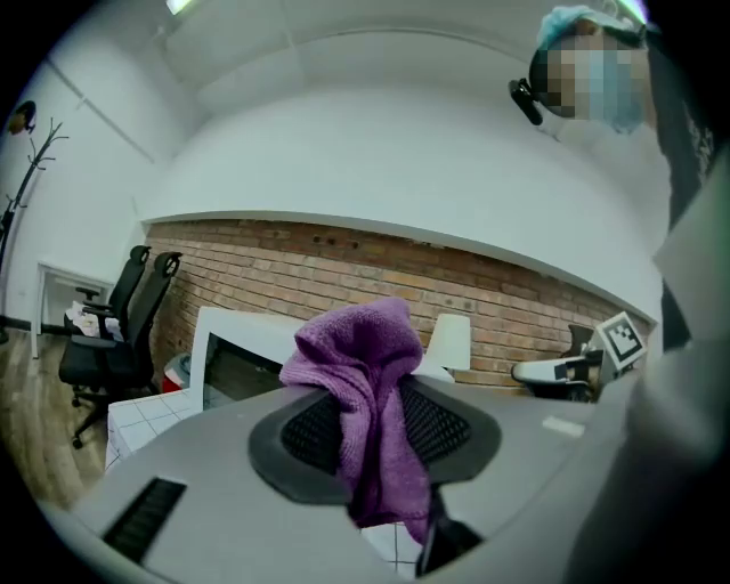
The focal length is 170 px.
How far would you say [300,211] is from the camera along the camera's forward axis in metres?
0.677

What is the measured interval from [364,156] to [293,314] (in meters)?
0.818

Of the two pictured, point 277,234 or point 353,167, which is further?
point 277,234

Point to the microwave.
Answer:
[238,356]

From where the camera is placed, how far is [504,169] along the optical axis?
0.651m

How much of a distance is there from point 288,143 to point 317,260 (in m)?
0.795

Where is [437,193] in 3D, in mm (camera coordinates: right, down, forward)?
(291, -408, 641)

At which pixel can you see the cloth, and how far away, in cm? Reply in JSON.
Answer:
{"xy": [353, 342], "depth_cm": 10.0}

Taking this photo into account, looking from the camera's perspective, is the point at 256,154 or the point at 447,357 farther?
the point at 256,154

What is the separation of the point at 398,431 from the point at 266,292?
0.849 meters

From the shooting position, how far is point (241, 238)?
84.9 centimetres

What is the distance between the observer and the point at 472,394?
0.068 metres

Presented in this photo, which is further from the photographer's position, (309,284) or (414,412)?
(309,284)

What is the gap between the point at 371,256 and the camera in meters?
0.757

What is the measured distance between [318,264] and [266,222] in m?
0.436

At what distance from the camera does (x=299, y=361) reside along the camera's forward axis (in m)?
0.097

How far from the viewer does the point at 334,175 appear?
70.3cm

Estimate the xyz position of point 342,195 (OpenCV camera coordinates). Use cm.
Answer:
(-10.7, -40.2, 67.4)

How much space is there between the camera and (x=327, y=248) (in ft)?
2.570
